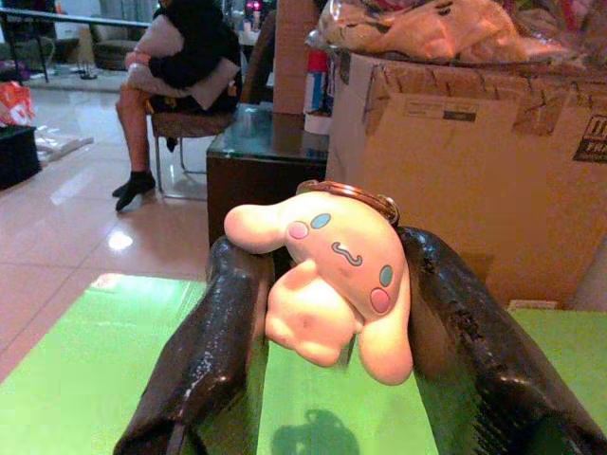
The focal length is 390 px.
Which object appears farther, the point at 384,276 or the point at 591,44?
the point at 591,44

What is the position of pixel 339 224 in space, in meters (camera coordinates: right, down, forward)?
(0.007, 0.000, 0.081)

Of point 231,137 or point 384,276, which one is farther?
point 231,137

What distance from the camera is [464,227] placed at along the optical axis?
0.451m

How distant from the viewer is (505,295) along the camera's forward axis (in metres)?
0.498

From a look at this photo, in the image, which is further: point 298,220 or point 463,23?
point 463,23

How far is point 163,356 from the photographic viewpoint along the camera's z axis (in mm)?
62

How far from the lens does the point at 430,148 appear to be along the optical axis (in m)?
0.407

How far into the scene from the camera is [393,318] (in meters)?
0.080

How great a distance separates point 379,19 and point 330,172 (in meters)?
0.262

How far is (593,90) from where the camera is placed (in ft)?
1.262

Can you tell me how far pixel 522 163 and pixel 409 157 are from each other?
12.4 cm

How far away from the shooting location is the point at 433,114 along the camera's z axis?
39.1 cm

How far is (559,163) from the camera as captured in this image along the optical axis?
1.366 ft

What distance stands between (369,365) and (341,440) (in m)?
0.244

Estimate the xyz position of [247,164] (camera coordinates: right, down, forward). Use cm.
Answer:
(-12.3, -12.6, 82.4)

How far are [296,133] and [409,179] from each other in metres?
0.600
